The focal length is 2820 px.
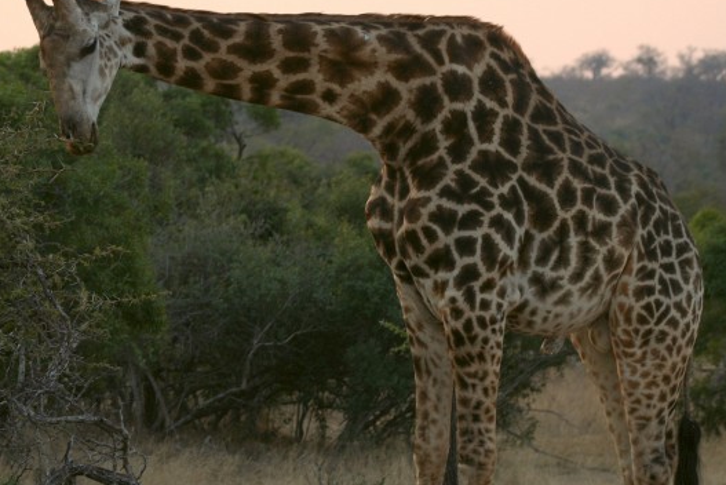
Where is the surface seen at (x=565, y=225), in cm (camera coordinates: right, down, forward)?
(98, -8, 1364)

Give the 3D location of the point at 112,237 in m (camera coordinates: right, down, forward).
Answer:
(-2.00, -0.04, 22.44)

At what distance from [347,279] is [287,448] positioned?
186 centimetres

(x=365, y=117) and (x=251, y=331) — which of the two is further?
(x=251, y=331)

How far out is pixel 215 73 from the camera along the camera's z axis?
1262 centimetres

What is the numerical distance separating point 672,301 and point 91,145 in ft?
13.4

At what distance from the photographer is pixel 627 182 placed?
14371mm

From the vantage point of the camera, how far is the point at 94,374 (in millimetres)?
24122

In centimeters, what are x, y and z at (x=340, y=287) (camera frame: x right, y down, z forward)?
(-22, 46, 2871)

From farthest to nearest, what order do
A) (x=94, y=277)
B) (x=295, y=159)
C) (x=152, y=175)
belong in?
(x=295, y=159)
(x=152, y=175)
(x=94, y=277)

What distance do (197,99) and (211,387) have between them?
481 inches

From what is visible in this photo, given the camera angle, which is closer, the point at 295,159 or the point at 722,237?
the point at 722,237

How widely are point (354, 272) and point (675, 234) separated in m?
14.5

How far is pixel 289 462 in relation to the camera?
85.4 ft

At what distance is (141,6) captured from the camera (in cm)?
1248

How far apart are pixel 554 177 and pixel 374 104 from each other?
1.03m

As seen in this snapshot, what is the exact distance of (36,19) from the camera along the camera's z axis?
38.3 feet

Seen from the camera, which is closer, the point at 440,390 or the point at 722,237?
the point at 440,390

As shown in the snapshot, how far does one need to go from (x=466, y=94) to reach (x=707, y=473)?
1542 centimetres

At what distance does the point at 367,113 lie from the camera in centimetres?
1328

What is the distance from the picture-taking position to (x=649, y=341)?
14404 mm

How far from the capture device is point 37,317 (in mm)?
14373

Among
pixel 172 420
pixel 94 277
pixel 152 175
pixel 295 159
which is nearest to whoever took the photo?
pixel 94 277
